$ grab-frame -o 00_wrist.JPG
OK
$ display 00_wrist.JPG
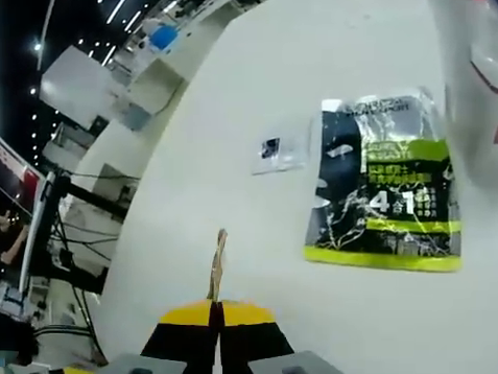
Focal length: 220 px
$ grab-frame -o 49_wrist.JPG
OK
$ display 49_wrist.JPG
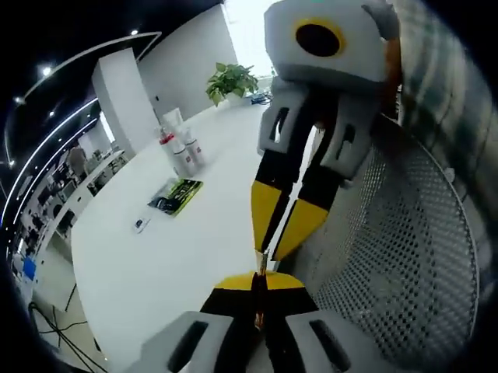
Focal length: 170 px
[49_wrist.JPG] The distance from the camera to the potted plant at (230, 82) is 90.2 cm.
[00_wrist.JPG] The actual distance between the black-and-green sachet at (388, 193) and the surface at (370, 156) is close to 3.7 cm.
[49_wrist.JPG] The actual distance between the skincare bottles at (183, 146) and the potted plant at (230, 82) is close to 82.1 cm.
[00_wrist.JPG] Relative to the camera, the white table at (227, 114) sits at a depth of 34.1 cm.
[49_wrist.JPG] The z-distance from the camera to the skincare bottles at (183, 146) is 38.7 cm.
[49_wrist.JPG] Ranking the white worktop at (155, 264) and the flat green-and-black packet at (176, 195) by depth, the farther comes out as the flat green-and-black packet.
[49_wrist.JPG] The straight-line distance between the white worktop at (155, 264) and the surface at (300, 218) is 27.5 cm.
